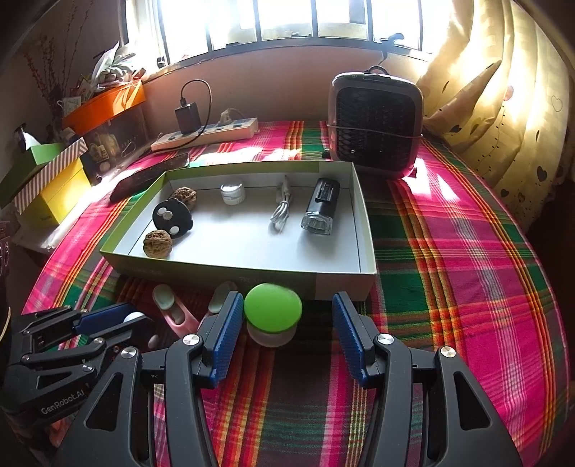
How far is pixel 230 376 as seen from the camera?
0.119 metres

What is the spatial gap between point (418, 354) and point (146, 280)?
213 mm

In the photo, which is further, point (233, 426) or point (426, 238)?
point (426, 238)

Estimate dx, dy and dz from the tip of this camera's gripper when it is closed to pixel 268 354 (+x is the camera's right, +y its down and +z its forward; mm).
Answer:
(-12, 37, 0)

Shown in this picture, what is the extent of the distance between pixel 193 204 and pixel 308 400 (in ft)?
0.727

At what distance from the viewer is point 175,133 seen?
44.1 centimetres

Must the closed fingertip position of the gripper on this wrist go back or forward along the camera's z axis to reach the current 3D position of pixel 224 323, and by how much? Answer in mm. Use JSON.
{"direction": "back", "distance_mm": 39}

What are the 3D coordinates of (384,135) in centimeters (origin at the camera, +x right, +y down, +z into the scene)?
(11.3, -12.1, 21.5)

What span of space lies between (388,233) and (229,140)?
0.354 meters

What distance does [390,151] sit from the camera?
225 mm

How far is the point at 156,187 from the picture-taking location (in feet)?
0.785

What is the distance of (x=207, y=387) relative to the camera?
0.063m

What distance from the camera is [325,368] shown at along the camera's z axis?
0.120m

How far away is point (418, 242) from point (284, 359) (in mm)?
156

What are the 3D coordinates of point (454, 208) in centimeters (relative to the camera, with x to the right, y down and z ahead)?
(20.6, -4.0, 21.2)

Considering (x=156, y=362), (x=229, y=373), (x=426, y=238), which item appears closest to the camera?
(x=156, y=362)

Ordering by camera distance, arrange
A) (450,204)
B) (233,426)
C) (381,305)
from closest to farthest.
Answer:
(233,426)
(381,305)
(450,204)

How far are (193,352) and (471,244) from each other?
10.03 inches

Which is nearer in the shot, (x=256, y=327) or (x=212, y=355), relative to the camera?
(x=212, y=355)

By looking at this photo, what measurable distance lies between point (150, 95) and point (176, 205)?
561mm

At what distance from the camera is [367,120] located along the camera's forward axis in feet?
0.699

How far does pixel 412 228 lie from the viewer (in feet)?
0.641

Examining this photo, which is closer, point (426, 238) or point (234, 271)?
point (234, 271)

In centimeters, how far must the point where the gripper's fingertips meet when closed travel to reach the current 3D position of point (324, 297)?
3.2

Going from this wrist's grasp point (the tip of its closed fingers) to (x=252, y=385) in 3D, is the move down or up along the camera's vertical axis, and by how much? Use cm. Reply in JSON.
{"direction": "down", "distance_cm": 5.3}

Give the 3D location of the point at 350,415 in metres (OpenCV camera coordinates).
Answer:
(0.038, 0.103, 0.096)

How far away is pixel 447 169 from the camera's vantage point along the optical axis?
28.4 cm
